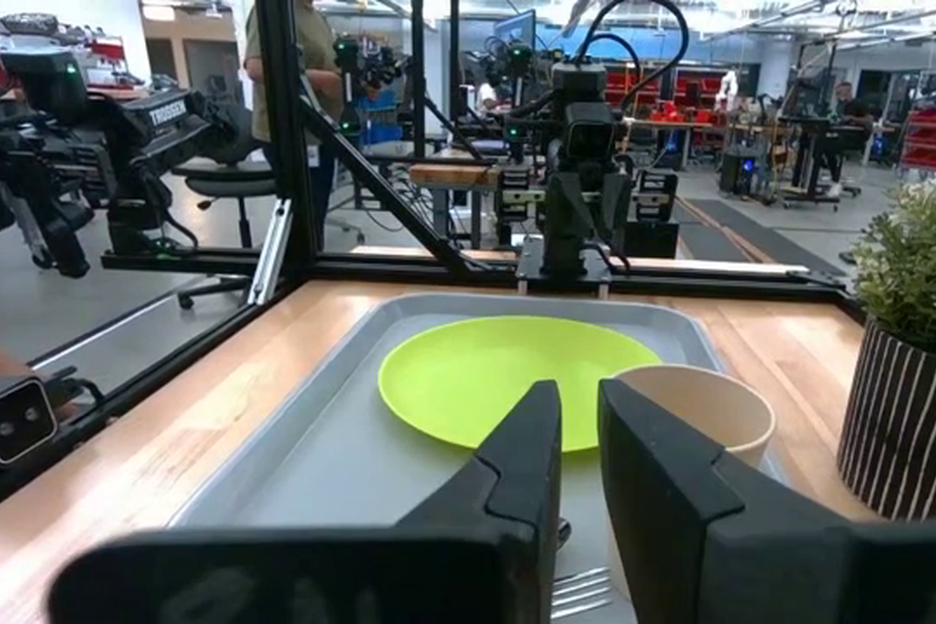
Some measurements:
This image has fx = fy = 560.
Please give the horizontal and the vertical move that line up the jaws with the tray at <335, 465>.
Left by 14.4 centimetres, then down by 17.3 centimetres.
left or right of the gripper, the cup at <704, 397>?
Right.
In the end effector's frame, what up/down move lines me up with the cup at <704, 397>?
Down by 8.3 centimetres.
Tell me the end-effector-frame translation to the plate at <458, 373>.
Left by 7.9 centimetres, then down by 17.5 centimetres, then forward by 36.4 centimetres.
